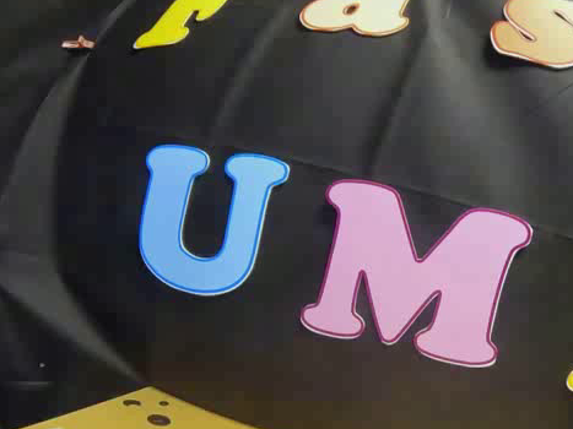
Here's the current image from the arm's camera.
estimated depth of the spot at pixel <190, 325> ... 0.801 m
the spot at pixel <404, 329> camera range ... 0.630 m
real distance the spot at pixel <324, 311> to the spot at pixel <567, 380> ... 0.485 m
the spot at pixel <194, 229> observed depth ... 0.788 m
